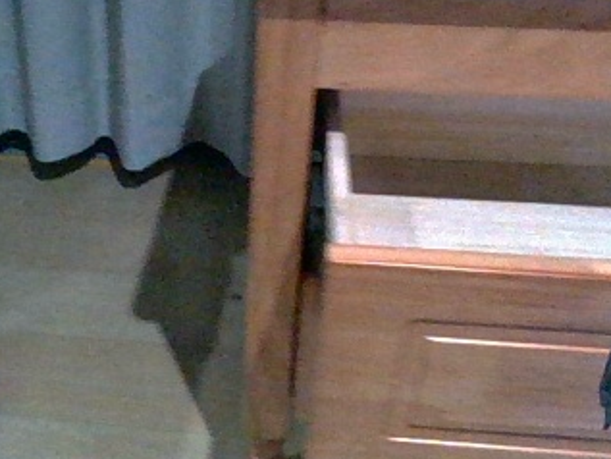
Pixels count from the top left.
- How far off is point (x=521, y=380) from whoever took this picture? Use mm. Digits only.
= 425
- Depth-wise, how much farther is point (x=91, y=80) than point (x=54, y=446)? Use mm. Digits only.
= 335
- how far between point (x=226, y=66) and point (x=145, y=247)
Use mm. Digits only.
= 265
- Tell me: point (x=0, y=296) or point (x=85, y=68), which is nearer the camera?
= point (x=0, y=296)
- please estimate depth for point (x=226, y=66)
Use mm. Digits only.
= 1023
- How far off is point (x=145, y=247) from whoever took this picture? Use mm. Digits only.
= 998
